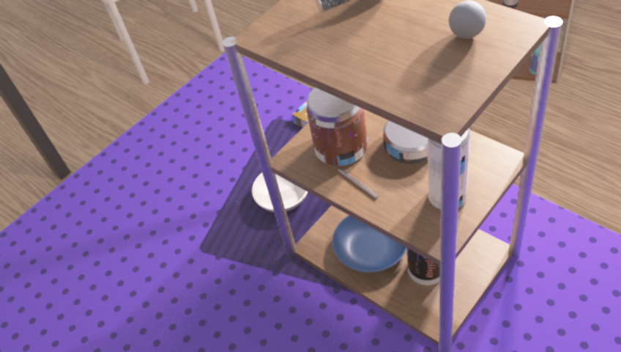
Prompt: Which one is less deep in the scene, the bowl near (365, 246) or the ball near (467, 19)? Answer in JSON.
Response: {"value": "ball"}

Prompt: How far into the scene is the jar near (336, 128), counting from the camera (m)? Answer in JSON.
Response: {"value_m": 0.915}

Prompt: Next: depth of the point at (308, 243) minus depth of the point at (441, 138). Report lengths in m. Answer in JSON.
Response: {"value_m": 0.512}

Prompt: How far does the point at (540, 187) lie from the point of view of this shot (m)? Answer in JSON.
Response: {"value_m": 2.249}

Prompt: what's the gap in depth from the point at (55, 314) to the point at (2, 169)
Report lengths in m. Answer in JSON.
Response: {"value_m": 1.514}

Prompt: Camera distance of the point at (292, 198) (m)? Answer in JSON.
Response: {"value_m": 1.276}

